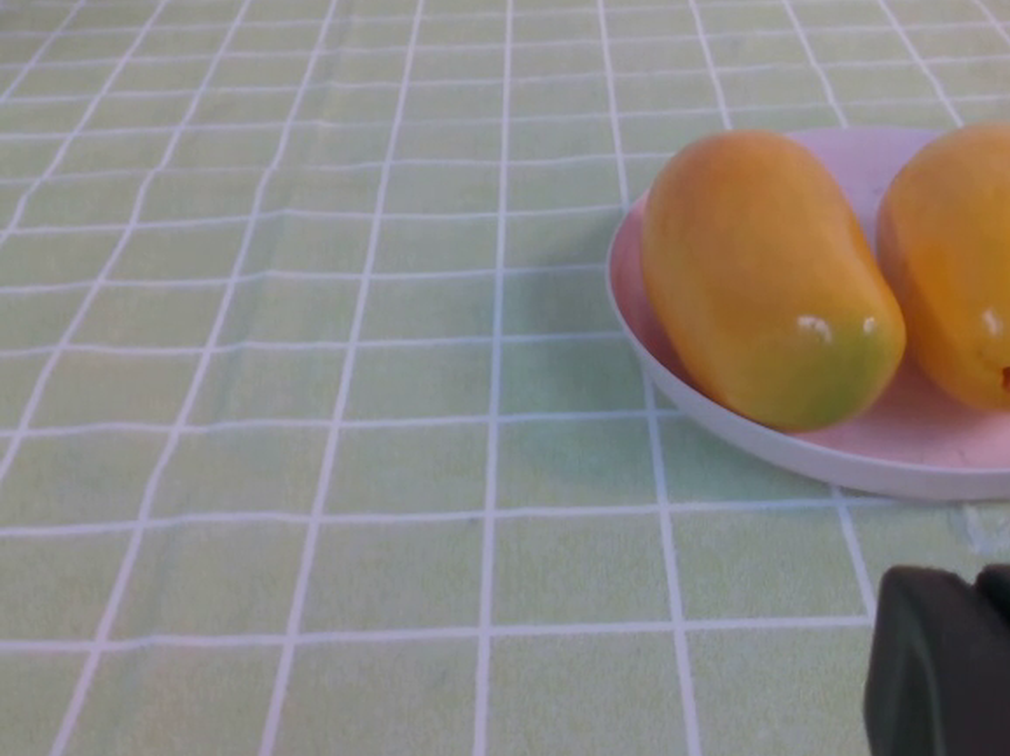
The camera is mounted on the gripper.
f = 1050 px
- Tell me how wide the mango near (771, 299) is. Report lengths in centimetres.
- About 5.9 centimetres
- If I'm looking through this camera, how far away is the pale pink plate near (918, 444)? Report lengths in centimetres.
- About 30.1 centimetres
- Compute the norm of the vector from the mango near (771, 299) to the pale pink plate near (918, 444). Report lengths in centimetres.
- About 6.8 centimetres
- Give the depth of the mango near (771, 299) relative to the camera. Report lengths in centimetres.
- About 27.1 centimetres
